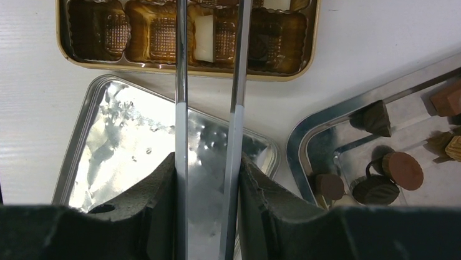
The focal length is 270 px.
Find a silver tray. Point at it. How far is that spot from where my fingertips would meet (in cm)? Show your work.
Where the fingertips would meet: pixel (207, 157), depth ≈ 15.0 cm
Silver tray: pixel (332, 147), depth ≈ 24.7 cm
Forward = object depth - fingertip depth = 24.7 - 15.0 = 9.7 cm
Right of the fingertips ≈ 11.3 cm
Down from the fingertips ≈ 0.3 cm
Straight-line distance = √(forward² + right² + down²) = √(9.7² + 11.3² + 0.3²) = 14.9 cm
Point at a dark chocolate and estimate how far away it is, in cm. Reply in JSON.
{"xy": [376, 191], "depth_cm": 23.6}
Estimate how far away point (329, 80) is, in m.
0.238
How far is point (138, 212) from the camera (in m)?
0.068
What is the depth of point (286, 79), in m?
0.187
